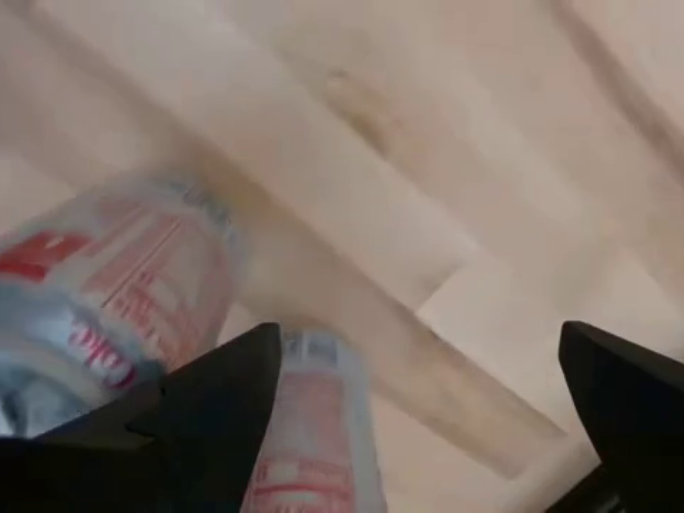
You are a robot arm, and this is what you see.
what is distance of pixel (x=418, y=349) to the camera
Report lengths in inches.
Roughly 8.9 in.
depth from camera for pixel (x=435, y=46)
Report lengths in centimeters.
Roughly 17.7 cm.
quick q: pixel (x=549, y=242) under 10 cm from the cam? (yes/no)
No.
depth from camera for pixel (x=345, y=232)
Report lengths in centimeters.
Roughly 20.2 cm.
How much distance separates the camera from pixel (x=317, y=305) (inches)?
Roughly 8.4 in.
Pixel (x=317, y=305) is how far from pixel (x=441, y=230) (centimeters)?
Roughly 6.6 cm.
